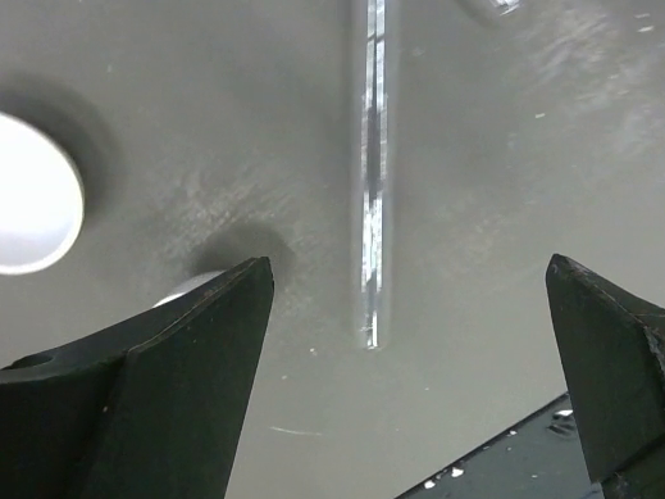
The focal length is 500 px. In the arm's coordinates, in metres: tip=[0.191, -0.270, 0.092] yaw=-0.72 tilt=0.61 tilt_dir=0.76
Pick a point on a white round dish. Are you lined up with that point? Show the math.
White round dish: at (33, 180)
Where the gripper would land if lowered straight down: (398, 203)
Error right in the image ≈ -0.146 m
Error up in the image ≈ 0.017 m
Image right, in the arm's axes = (cos(yaw), sin(yaw)) = (cos(-0.72), sin(-0.72)) = (0.752, -0.659)
Image up, in the arm's axes = (-sin(yaw), cos(yaw)) = (0.659, 0.752)
Move = error right · image right + error up · image up = -0.146 · (0.752, -0.659) + 0.017 · (0.659, 0.752) = (-0.099, 0.109) m
New position = tip + move = (0.191, -0.270) + (-0.099, 0.109) = (0.092, -0.161) m
Distance to move = √((-0.099)² + 0.109²) = 0.147 m
Lined up (within 0.02 m)? 0.147 ≥ 0.02, so no
